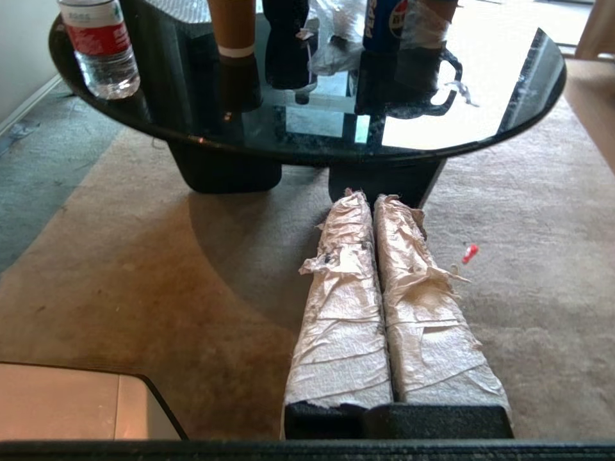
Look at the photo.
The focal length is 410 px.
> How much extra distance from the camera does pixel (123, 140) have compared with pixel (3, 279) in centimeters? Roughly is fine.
The difference in camera distance, pixel (123, 140) minus pixel (3, 279), is 34 cm.
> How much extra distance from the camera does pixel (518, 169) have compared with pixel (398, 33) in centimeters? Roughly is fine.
The difference in camera distance, pixel (518, 169) minus pixel (398, 33), is 50 cm.
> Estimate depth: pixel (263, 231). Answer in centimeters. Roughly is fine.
Looking through the camera, pixel (263, 231) is about 97 cm away.
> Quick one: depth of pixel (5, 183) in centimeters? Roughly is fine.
From the lens, pixel (5, 183) is about 107 cm away.
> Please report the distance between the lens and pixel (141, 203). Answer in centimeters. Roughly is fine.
The camera sees pixel (141, 203) at a depth of 103 cm.
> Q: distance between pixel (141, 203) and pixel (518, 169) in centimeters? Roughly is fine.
Between pixel (141, 203) and pixel (518, 169), the distance is 103 cm.
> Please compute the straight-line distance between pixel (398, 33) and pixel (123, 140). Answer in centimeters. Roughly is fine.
Pixel (398, 33) and pixel (123, 140) sit about 87 cm from each other.
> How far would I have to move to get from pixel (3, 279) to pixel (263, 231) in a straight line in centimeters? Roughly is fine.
A straight line from pixel (3, 279) to pixel (263, 231) would be 53 cm long.
